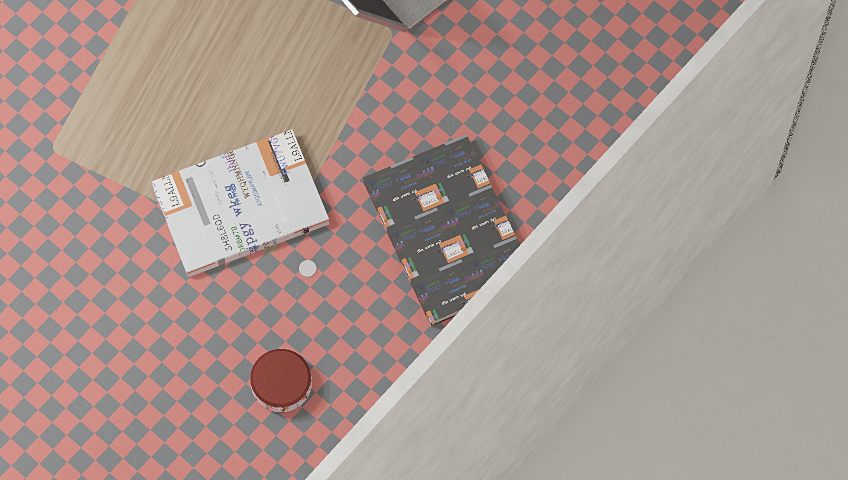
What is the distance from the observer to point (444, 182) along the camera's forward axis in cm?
426.9

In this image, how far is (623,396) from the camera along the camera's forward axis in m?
4.99

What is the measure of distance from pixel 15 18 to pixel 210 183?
1.303ft

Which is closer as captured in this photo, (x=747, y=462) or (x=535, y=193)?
(x=535, y=193)

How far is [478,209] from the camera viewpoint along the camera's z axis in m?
4.26

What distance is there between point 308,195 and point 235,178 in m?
0.11

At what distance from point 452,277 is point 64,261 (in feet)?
1.82

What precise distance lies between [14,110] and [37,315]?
31.5 centimetres

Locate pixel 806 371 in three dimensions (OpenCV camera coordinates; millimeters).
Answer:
(641, 221, 5002)

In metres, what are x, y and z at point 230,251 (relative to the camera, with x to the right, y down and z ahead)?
(-0.275, 0.016, 4.232)

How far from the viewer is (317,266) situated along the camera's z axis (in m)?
4.25

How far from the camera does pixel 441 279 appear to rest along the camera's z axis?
4222mm

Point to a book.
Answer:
[443, 224]

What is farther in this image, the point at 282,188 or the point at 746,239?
the point at 746,239

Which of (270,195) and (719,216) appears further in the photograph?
(719,216)

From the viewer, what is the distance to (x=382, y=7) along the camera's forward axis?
4.32m

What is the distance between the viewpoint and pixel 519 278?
3887mm

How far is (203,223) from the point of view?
4.25 meters
